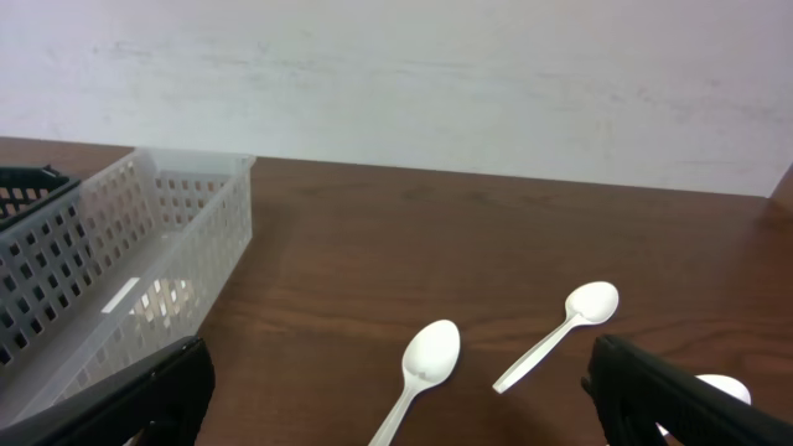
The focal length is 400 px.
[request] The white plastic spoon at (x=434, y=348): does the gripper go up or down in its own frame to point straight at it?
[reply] down
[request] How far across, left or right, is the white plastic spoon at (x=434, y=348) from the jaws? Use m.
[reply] 0.030 meters to the right
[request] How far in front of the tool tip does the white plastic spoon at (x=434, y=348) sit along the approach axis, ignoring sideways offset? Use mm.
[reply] 160 millimeters
